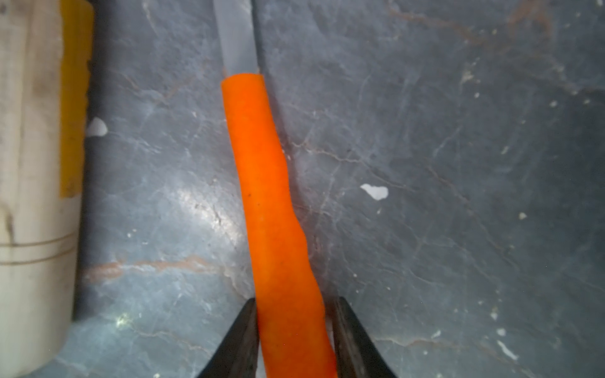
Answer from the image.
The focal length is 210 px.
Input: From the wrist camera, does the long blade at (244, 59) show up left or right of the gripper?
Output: left
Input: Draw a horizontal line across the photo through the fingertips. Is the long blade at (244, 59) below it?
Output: no
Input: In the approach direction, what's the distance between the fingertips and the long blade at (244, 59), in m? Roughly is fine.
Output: 0.03
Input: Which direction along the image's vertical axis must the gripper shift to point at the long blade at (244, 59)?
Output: up
